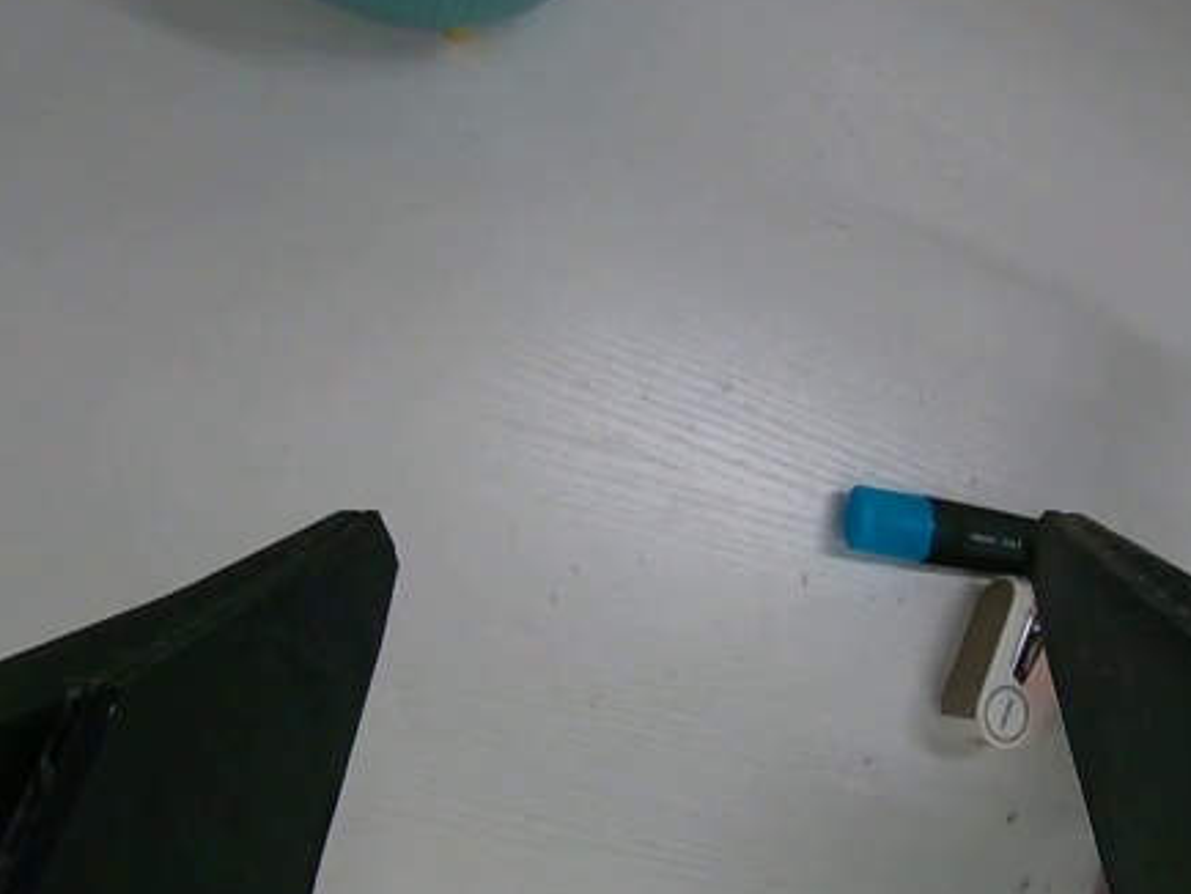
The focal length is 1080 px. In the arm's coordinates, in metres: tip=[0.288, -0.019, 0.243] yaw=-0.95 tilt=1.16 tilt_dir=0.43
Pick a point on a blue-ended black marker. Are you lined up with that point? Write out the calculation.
Blue-ended black marker: pixel (898, 525)
Spot straight below the gripper: (458, 616)
Offset right in the image ≈ 0.162 m
Offset up in the image ≈ 0.035 m
Image right, in the arm's axes = (cos(yaw), sin(yaw)) = (cos(-0.95), sin(-0.95)) = (0.582, -0.813)
Image up, in the arm's axes = (-sin(yaw), cos(yaw)) = (0.813, 0.582)
Move = offset right × image right + offset up × image up = 0.162 × (0.582, -0.813) + 0.035 × (0.813, 0.582) = (0.123, -0.111) m
New position = tip + move = (0.288, -0.019) + (0.123, -0.111) = (0.411, -0.130) m
Distance to move = √(0.123² + (-0.111)²) = 0.166 m
Lined up (within 0.02 m)? 0.166 ≥ 0.02, so no
